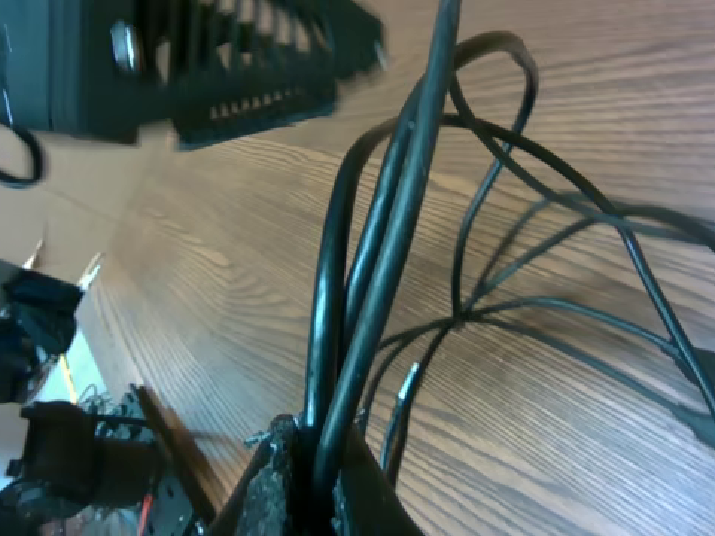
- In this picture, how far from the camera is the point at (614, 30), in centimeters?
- That's 35.6 cm.
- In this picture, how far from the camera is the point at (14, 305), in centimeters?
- That's 301.5 cm.
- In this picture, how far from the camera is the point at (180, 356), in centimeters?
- That's 58.9 cm.
